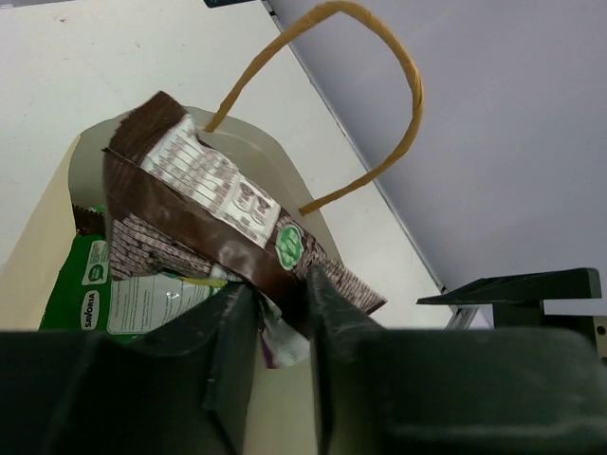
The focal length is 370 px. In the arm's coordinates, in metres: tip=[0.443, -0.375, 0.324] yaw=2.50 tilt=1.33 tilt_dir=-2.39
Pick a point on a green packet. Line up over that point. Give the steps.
Green packet: at (125, 308)
Where the gripper would land: (282, 272)
Error right in the picture ~ -0.035 m
Error up in the picture ~ -0.003 m
Picture right, in the arm's axes = (cos(yaw), sin(yaw)) = (cos(2.50), sin(2.50)) = (-0.801, 0.598)
Picture up, in the arm's axes = (-sin(yaw), cos(yaw)) = (-0.598, -0.801)
Move = error right * picture right + error up * picture up = -0.035 * (-0.801, 0.598) + (-0.003) * (-0.598, -0.801) = (0.030, -0.019) m
New position = tip + move = (0.443, -0.375) + (0.030, -0.019) = (0.473, -0.394) m
Distance to move = sqrt(0.030**2 + (-0.019)**2) = 0.036 m
Lined up before the move (within 0.02 m)? 0.036 >= 0.02, so no
